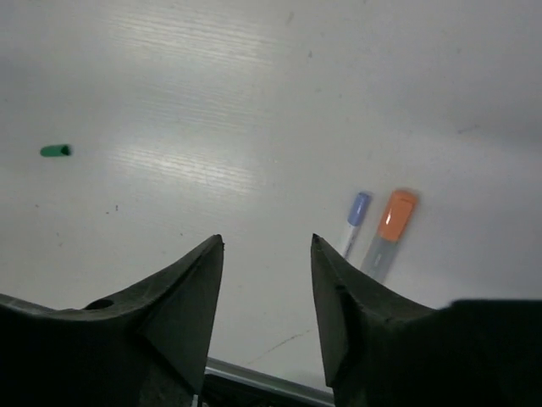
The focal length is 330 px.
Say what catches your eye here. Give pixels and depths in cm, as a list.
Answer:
- blue cap (360, 208): 32.0 cm
- thin pen (347, 240): 33.8 cm
- thicker greyish pen (389, 238): 31.2 cm

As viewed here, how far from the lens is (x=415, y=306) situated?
7.7cm

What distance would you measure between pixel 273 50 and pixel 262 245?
0.193 metres

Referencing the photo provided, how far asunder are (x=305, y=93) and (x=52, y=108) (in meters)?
0.277

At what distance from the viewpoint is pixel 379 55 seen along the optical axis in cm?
27.8

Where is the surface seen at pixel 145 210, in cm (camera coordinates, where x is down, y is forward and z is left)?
(1.0, 37.8, 15.0)

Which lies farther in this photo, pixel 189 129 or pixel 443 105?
pixel 189 129

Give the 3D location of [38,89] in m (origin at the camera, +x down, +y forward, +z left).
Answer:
(-0.121, 0.356, 0.258)

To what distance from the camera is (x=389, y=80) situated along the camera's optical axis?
0.927ft

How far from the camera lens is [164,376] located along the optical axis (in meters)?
0.077

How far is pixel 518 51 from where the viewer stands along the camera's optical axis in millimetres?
257

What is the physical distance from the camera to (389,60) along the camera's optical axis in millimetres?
278

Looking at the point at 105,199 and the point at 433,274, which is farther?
the point at 105,199

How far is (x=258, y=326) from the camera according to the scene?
1.305 feet

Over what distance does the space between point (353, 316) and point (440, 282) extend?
0.307 metres

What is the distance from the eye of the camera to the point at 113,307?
0.239 feet

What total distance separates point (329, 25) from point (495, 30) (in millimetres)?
129

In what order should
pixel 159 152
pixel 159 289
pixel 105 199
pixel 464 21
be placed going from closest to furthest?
1. pixel 159 289
2. pixel 464 21
3. pixel 159 152
4. pixel 105 199
